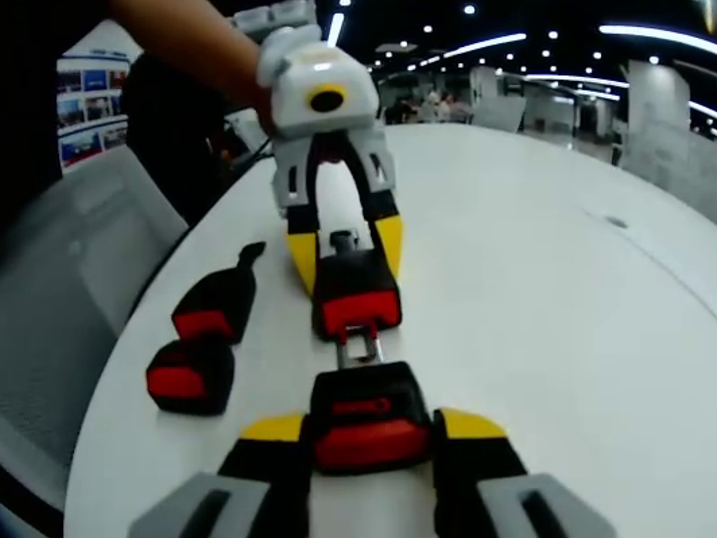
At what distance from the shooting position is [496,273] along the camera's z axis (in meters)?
0.22

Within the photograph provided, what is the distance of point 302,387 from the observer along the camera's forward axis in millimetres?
147

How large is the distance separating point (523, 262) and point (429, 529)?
223mm

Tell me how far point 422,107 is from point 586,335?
5.63 meters

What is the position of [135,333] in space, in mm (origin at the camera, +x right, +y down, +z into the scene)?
(-211, 56, 203)

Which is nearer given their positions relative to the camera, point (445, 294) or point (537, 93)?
point (445, 294)

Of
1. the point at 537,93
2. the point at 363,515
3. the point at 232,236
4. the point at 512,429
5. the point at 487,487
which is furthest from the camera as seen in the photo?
the point at 537,93

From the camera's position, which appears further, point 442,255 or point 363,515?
point 442,255

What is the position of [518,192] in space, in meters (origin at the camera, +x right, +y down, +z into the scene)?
(0.250, -0.126, 0.387)

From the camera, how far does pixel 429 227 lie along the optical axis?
0.983 ft

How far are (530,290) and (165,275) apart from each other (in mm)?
383

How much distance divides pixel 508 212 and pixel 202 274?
1.210 ft

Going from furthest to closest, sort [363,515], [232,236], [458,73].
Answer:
[458,73], [232,236], [363,515]

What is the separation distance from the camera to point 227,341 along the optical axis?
171 millimetres

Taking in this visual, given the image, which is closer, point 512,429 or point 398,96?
point 512,429

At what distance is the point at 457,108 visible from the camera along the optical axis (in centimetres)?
441.4

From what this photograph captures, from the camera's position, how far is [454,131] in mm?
1117

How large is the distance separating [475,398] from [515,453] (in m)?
0.07

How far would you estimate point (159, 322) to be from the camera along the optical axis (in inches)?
8.35

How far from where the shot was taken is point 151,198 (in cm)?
36.2

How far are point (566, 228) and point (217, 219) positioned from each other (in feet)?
1.69

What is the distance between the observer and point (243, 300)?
0.20 m

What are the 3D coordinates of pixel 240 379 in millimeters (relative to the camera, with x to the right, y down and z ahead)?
(-73, 67, 156)
